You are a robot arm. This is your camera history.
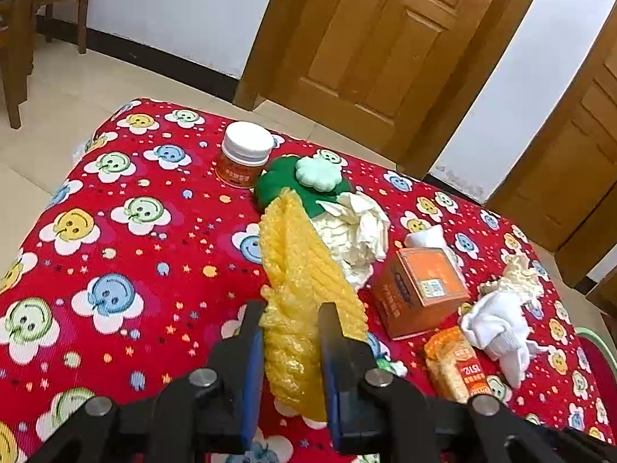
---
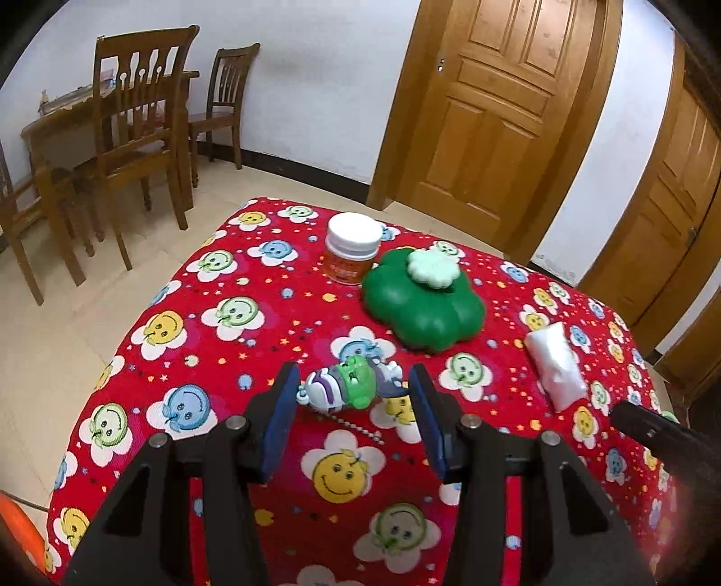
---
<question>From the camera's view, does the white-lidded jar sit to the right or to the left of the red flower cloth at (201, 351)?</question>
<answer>right</answer>
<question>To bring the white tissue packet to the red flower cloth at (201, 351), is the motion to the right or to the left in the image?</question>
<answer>left</answer>
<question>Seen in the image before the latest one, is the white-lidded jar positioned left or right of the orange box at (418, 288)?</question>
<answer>left</answer>
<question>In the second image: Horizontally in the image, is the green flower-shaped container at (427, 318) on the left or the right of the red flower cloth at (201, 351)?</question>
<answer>right</answer>
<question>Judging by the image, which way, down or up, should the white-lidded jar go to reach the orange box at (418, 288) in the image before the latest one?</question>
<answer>down</answer>
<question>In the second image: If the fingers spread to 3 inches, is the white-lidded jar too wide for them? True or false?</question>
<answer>False.</answer>
